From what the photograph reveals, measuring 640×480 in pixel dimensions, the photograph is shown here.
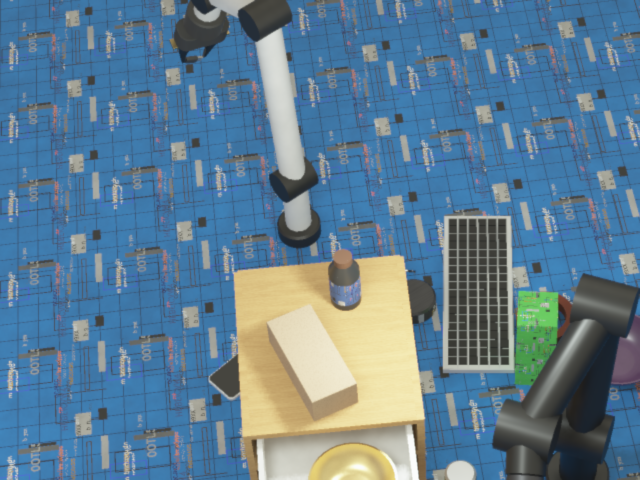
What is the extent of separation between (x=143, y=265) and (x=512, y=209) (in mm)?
727

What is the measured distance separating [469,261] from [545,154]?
1.052 ft

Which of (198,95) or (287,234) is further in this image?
(198,95)

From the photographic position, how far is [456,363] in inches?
127.61

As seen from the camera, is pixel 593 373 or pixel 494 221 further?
pixel 494 221

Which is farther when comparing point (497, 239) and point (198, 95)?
point (198, 95)

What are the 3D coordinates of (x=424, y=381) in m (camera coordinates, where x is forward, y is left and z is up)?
(3.242, -0.191, -0.258)

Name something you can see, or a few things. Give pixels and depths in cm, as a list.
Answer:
- keyboard (478, 295): 333.6 cm

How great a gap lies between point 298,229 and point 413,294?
0.270 meters

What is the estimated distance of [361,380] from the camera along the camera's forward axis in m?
2.802

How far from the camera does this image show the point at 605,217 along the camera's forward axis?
3.448 meters

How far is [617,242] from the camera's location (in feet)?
11.185

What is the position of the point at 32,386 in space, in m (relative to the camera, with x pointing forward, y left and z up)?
(3.288, 0.532, -0.271)

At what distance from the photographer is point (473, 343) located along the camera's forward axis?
3266 mm

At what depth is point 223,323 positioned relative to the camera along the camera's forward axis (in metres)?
3.349

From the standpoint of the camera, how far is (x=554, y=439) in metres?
2.815

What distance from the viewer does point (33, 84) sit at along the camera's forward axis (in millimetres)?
3761

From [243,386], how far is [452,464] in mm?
409
